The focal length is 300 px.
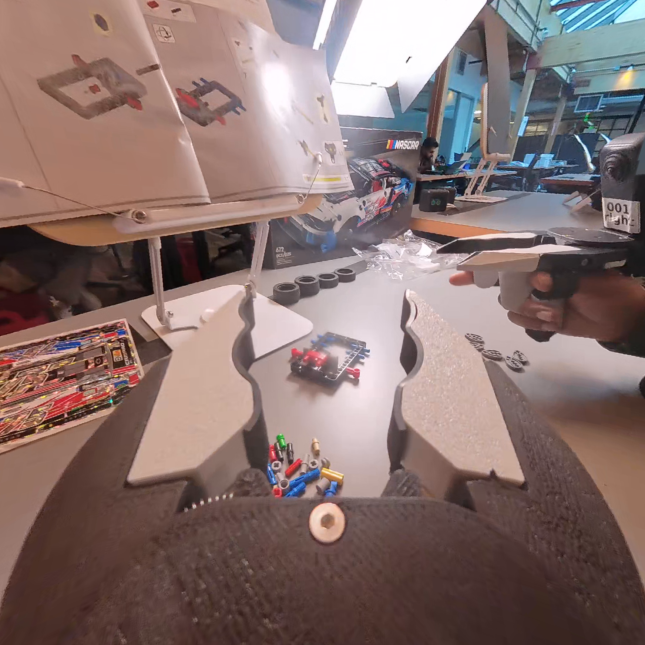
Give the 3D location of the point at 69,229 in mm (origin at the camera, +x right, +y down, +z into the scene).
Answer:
(-204, -75, 244)

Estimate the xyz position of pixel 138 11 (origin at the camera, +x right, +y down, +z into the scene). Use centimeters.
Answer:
(-15.8, -26.9, 25.7)

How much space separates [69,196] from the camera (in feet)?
0.775

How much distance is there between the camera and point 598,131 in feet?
15.113

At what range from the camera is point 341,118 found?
632mm

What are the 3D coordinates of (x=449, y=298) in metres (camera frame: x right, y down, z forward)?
(0.217, -0.043, 0.505)

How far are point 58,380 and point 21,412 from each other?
44 mm

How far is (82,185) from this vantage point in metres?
0.240

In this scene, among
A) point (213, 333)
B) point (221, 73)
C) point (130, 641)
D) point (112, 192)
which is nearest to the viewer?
point (130, 641)

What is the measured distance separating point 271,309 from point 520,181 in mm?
5918

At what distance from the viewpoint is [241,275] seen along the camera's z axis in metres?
0.595

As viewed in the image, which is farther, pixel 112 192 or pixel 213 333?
pixel 112 192

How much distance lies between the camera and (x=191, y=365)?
0.292 ft

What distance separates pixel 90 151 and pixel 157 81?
8.8 centimetres

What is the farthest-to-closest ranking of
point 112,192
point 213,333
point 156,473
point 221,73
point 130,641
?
point 221,73
point 112,192
point 213,333
point 156,473
point 130,641

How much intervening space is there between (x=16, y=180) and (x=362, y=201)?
56.9cm

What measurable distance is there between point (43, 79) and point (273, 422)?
318mm

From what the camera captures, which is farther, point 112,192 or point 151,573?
point 112,192

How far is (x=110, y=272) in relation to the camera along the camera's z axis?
2.228 meters

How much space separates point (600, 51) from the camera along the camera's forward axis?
179.30 inches

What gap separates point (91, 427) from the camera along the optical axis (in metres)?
0.267

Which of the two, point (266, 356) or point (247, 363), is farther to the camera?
point (266, 356)
